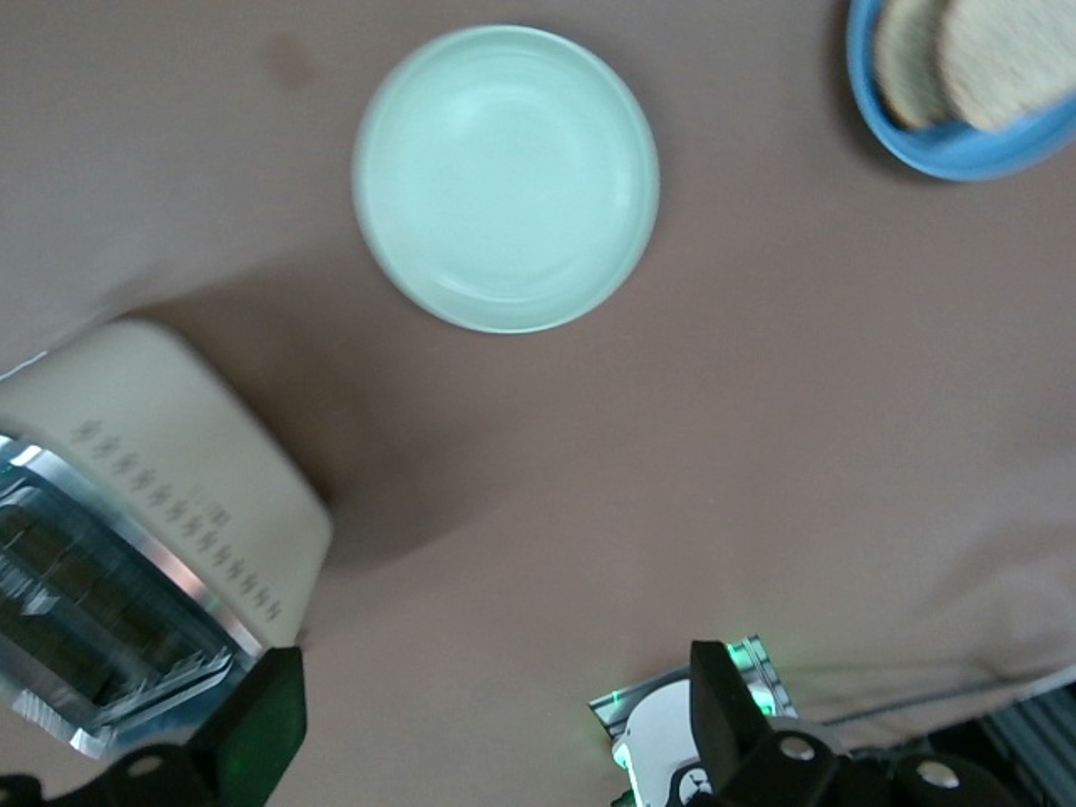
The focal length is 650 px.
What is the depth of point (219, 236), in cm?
46.2
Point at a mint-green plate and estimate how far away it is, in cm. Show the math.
Position in the image: (506, 177)
Edge pixels: (353, 179), (658, 179)
Span in pixels = 658 − 353 = 305 px
Actual span ≈ 20.4 cm
Distance = focal length × actual span ÷ span in pixels = 650 × 20.4 ÷ 305 = 43.5 cm
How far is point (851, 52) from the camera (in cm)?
42.5
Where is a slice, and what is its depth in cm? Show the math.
Position in the image: (905, 34)
Edge pixels: (874, 65), (935, 64)
Span in pixels = √((935 − 874)² + (65 − 64)²) = 61 px
Actual span ≈ 4.0 cm
Distance = focal length × actual span ÷ span in pixels = 650 × 4.0 ÷ 61 = 42.6 cm
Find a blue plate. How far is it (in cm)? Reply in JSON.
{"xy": [959, 152], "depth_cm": 45.7}
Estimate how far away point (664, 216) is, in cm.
47.6
